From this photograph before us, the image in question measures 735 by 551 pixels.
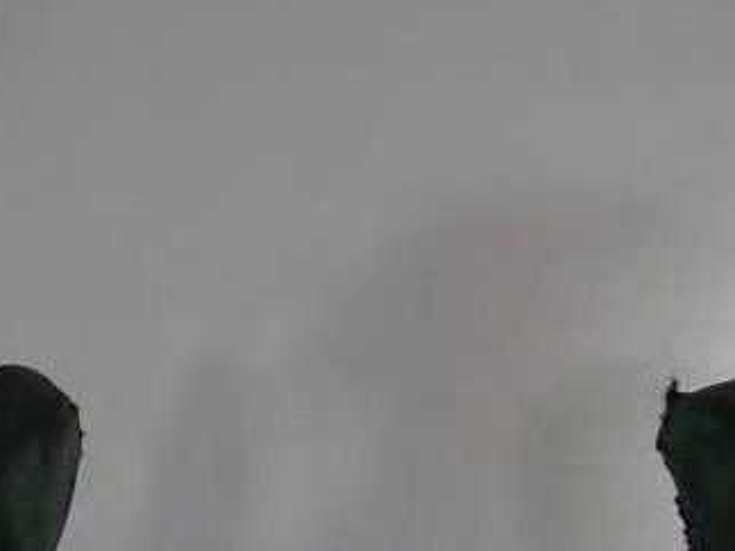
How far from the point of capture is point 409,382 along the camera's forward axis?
17.1 centimetres

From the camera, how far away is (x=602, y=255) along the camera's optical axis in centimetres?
16.7

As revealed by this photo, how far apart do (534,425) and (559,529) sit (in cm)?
1.9

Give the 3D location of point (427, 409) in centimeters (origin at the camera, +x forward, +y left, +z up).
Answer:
(16.5, -1.1, -2.4)

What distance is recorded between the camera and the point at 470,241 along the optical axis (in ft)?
0.61

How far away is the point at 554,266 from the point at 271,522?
7.0 centimetres

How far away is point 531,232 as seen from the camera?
0.586ft

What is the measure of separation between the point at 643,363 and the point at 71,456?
93 mm

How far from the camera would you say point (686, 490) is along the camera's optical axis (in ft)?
0.32

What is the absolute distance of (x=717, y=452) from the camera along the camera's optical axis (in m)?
0.09

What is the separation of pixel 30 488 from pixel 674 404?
65 mm

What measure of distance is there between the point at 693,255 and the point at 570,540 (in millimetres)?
53

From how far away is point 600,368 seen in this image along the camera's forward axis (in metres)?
0.15

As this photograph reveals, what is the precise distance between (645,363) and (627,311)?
1.1cm

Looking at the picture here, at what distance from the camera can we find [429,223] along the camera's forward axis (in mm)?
194

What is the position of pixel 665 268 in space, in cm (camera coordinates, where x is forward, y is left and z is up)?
(15.9, -5.0, 0.1)

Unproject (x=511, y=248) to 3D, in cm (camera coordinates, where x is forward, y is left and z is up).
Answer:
(17.9, -2.7, 0.5)

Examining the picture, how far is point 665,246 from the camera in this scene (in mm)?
161
